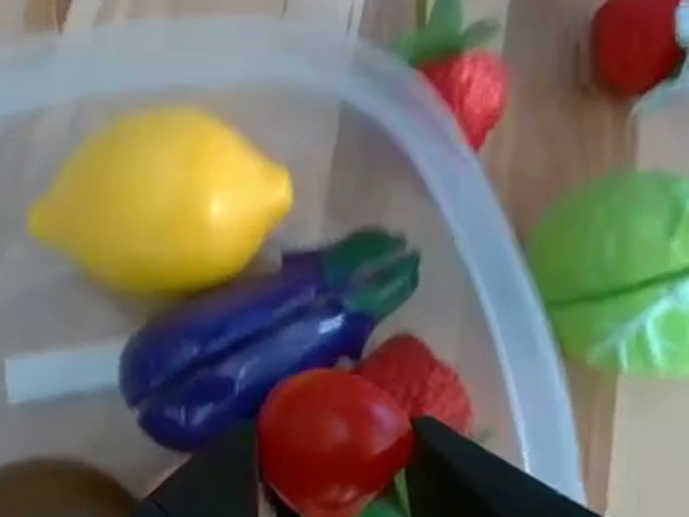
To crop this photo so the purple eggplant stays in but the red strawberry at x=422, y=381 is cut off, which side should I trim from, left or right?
right
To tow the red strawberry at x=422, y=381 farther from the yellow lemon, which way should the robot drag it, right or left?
right
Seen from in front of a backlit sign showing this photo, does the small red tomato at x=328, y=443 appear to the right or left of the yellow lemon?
right
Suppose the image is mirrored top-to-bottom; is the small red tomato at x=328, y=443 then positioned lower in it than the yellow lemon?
no
